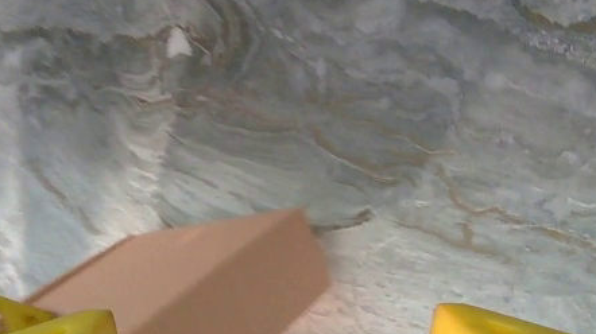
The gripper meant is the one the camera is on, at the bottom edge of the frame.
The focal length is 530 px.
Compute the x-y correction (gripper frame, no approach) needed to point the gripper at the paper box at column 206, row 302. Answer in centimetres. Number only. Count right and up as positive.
[-2.4, -6.8]

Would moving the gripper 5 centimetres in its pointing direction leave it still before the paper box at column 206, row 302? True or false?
true

